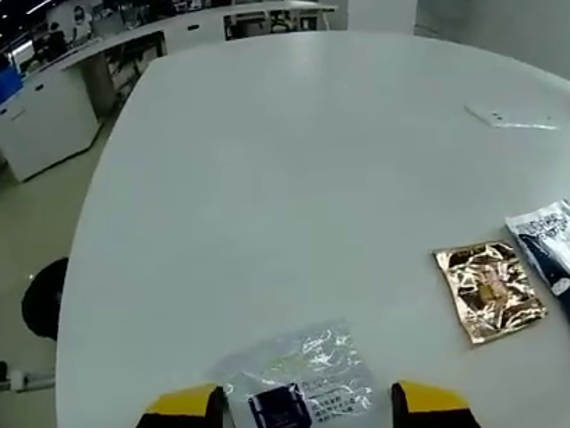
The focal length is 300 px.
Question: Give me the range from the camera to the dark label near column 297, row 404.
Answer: 11.1 centimeters.

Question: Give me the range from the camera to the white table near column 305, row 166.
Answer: 23.4 centimeters.

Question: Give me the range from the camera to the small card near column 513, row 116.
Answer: 33.2 centimeters.

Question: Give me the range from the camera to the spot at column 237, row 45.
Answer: 60.9 centimeters.

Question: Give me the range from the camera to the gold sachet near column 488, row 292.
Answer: 13.6 centimeters.

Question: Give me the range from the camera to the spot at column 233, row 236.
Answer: 18.6 centimeters.

